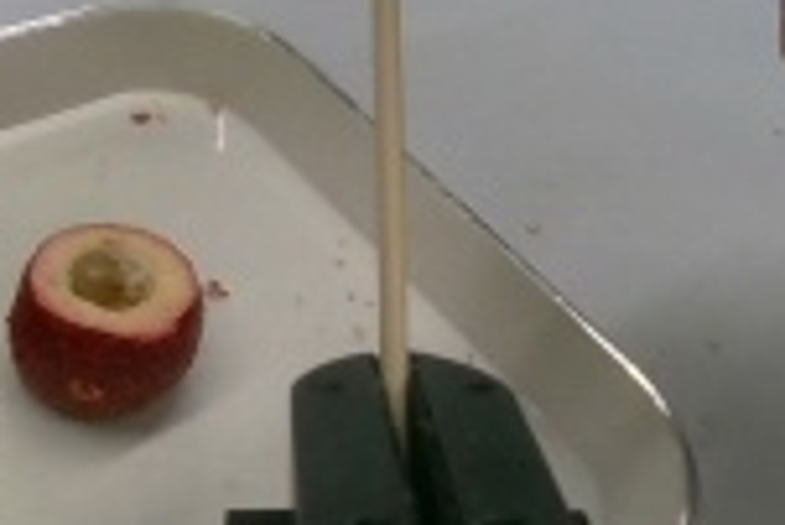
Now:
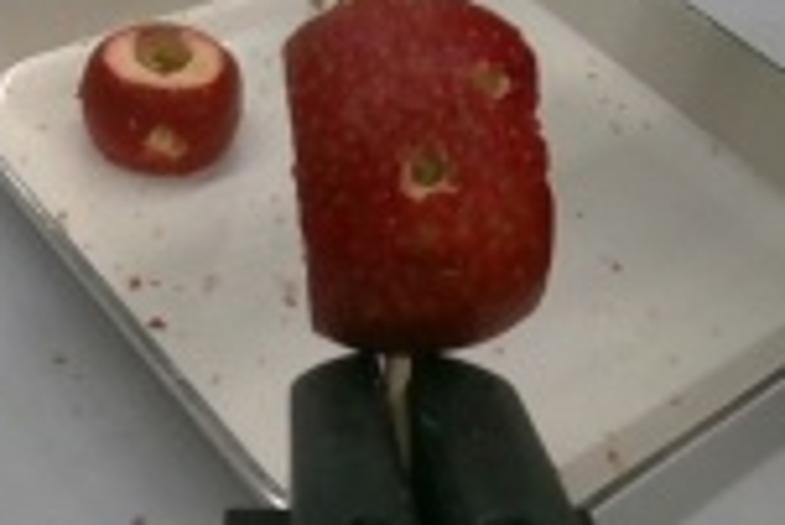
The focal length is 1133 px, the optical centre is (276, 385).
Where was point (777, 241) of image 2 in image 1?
hidden
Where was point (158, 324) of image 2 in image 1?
out of view
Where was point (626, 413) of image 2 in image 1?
out of view
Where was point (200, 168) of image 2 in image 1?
out of view
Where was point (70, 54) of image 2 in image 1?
out of view
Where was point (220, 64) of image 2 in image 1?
out of view
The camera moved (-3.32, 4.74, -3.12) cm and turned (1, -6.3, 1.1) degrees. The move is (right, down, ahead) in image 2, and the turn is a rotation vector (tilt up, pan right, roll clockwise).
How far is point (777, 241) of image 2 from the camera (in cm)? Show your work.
In image 1: hidden, so can't triangulate
Depth ≈ 22.0 cm
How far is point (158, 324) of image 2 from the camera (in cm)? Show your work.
In image 1: out of view, so can't triangulate
Depth ≈ 18.6 cm
